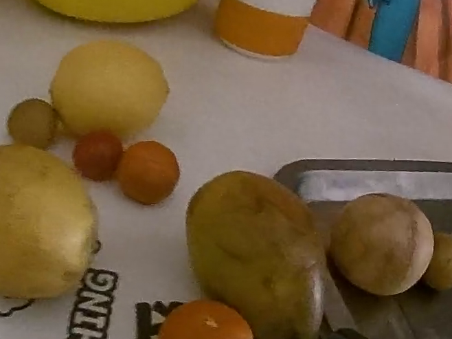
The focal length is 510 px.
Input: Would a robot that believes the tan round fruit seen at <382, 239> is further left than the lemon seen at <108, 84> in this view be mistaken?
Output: Yes
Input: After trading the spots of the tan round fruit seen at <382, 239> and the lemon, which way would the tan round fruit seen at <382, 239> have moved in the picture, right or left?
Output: Left
